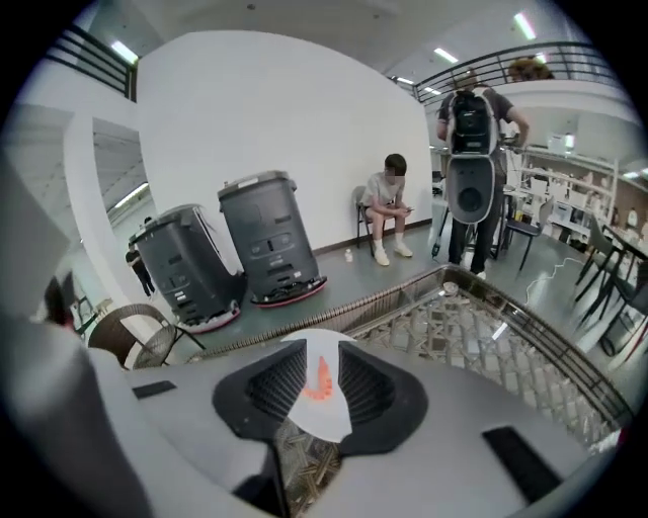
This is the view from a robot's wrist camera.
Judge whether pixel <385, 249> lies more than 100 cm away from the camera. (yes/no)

Yes.

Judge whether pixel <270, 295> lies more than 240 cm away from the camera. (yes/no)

No.

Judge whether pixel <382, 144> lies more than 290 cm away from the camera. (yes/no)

No.

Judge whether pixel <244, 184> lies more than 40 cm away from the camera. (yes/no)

Yes.

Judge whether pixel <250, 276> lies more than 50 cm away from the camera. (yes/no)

Yes.

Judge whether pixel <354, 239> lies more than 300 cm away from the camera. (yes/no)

No.

